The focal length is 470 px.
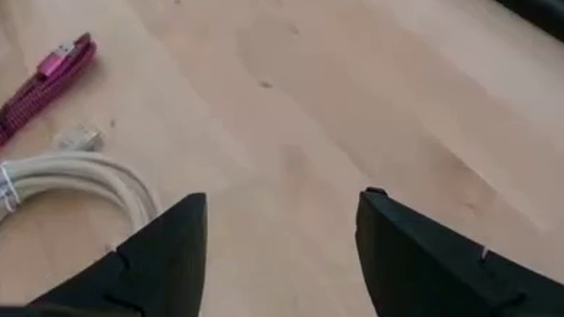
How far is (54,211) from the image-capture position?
25.7 cm

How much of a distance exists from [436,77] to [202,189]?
0.159m

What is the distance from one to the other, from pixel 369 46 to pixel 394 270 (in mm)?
245

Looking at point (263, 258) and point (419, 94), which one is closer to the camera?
point (263, 258)

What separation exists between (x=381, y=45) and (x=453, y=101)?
0.060 m

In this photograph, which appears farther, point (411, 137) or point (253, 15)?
point (253, 15)

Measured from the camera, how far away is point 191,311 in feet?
0.284

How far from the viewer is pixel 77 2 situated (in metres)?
0.353

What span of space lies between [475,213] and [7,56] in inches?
12.95

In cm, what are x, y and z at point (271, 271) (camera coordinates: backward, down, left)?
(-23.7, 5.6, 0.6)

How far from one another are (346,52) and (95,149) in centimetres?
17.3

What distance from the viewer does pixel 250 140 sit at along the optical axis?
0.277 meters

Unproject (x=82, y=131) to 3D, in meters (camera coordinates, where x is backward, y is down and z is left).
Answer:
(-0.280, -0.017, 0.125)

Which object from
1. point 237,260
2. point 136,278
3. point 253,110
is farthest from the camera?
point 253,110

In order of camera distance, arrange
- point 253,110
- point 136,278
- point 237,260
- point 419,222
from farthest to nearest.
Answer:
point 253,110 → point 237,260 → point 419,222 → point 136,278

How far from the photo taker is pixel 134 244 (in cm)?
7.5

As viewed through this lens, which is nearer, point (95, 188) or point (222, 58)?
point (95, 188)

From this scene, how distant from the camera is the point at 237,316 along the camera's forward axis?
0.226m

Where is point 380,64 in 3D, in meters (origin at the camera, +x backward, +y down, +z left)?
(-0.304, -0.061, -0.062)

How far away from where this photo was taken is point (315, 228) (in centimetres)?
24.7

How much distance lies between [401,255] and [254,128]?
0.203 metres

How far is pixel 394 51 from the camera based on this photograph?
1.011 ft

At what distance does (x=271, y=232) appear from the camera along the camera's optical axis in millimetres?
247
